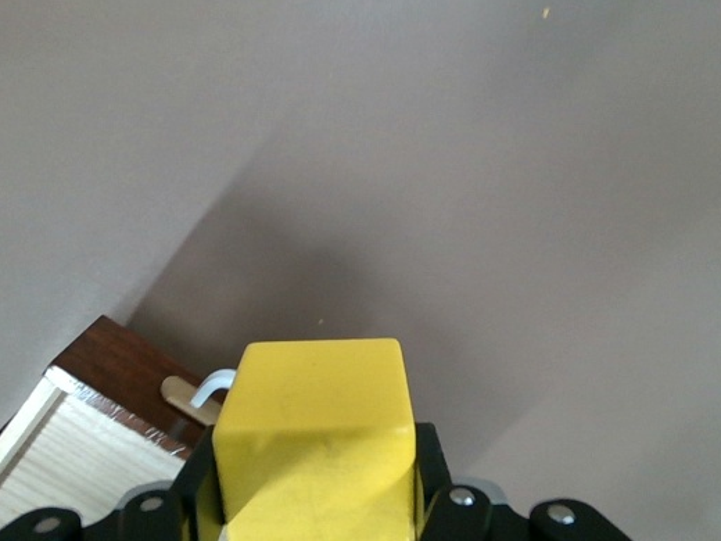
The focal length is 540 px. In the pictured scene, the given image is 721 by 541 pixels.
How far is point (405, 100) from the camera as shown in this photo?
1.388ft

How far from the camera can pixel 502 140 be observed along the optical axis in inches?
17.23

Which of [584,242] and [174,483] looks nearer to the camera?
[174,483]

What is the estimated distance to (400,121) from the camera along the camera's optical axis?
0.428 meters

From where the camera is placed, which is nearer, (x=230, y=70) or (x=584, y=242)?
(x=230, y=70)

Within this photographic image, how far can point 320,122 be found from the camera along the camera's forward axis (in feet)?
1.395

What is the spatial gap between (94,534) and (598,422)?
519mm

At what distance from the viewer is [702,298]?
494 mm

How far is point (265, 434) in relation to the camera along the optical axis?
5.12 inches

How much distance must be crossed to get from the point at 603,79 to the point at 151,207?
0.382 metres

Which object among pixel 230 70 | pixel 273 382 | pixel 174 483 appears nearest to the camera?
pixel 174 483

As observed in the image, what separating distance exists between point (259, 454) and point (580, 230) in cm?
40.7

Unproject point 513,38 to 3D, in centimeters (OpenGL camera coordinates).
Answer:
(11.9, 18.1, -41.2)

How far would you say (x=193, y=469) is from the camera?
0.132 metres

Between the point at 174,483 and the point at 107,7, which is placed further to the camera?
the point at 107,7

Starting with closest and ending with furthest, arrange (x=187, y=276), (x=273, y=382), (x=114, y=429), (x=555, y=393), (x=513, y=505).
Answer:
(x=273, y=382), (x=114, y=429), (x=187, y=276), (x=555, y=393), (x=513, y=505)

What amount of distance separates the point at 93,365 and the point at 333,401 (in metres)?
0.225

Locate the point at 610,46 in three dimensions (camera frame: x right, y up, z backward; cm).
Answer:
(19.8, 17.7, -41.8)

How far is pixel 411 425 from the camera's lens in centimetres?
13.1

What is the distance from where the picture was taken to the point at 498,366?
50.6 centimetres

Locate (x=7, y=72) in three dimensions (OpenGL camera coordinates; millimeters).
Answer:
(-270, 151, -400)

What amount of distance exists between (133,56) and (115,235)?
14.4cm
